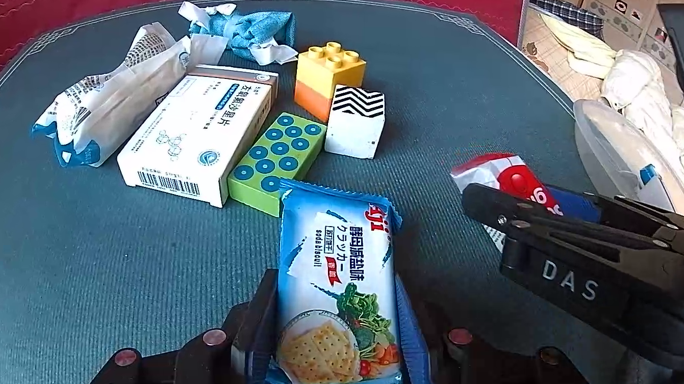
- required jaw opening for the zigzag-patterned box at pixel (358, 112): 1.2in
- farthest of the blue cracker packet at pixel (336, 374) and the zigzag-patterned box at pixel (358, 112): the zigzag-patterned box
